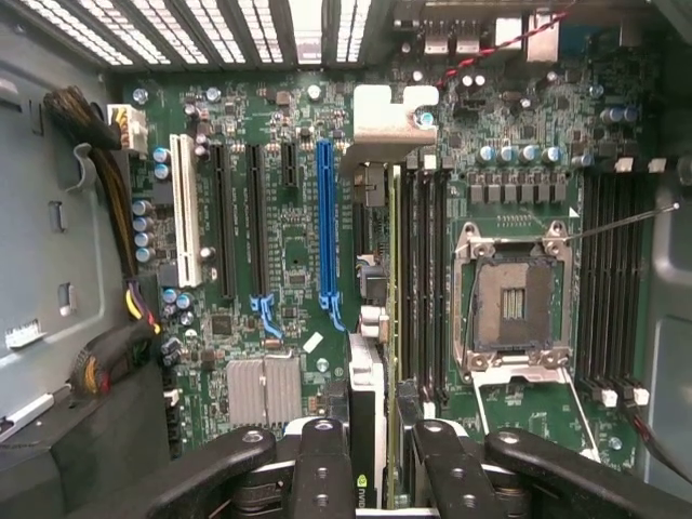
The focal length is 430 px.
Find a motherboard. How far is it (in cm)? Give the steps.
Pixel: (279, 253)
Endpoints: (138, 238), (581, 253)
Size in the image = √((581 − 138)² + (253 − 238)²) = 443 px
Real size ≈ 27.1 cm
Distance = focal length × real size ÷ size in the image = 430 × 27.1 ÷ 443 = 26.3 cm
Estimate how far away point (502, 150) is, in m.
0.25
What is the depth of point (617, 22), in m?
0.23
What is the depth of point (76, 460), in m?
0.16
